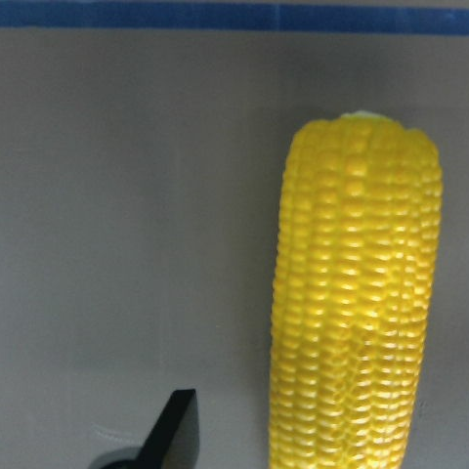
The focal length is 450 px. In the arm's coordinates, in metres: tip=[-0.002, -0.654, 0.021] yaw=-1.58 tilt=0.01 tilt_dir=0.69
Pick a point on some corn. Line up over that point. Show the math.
Corn: pixel (362, 190)
Going straight down, the gripper lands at: (331, 398)
Gap right in the image ≈ 0.006 m
Gap up in the image ≈ 0.073 m
Image right, in the arm's axes = (cos(yaw), sin(yaw)) = (cos(-1.58), sin(-1.58)) = (-0.009, -1.000)
Image up, in the arm's axes = (-sin(yaw), cos(yaw)) = (1.000, -0.009)
Move = gap right * image right + gap up * image up = 0.006 * (-0.009, -1.000) + 0.073 * (1.000, -0.009) = (0.073, -0.007) m
New position = tip + move = (-0.002, -0.654) + (0.073, -0.007) = (0.071, -0.661) m
Distance to move = sqrt(0.073^2 + (-0.007)^2) = 0.073 m
Lined up to begin with (within 0.02 m)? 0.073 >= 0.02, so no
